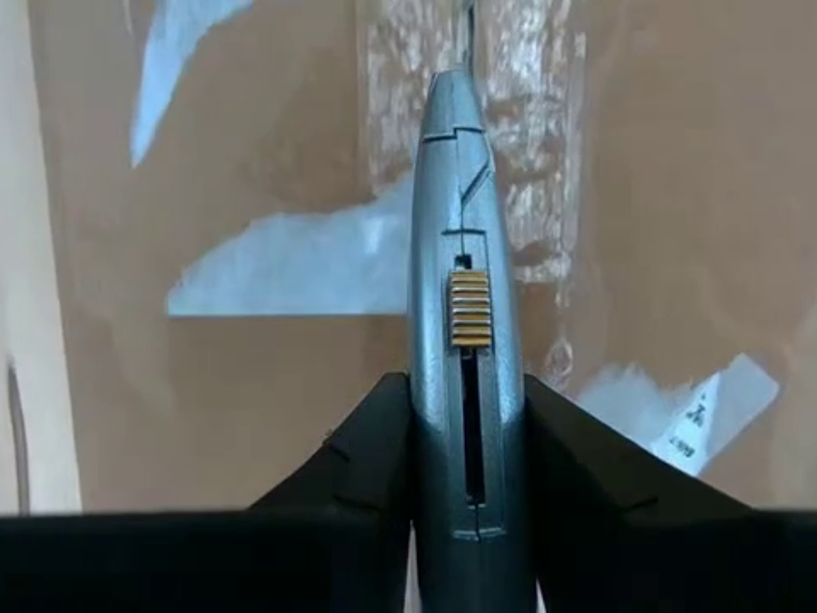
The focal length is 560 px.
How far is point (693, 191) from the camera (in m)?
0.13
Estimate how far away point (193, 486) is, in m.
0.15
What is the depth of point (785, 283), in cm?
13.0
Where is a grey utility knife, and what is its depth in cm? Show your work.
Location: (463, 307)
Edges: (411, 344), (518, 338)
Apparent size = √((518 − 411)² + (344 − 338)²) = 107 px
Physical size ≈ 1.7 cm
Distance from the camera = focal length × physical size / apparent size = 560 × 1.7 / 107 = 8.9 cm
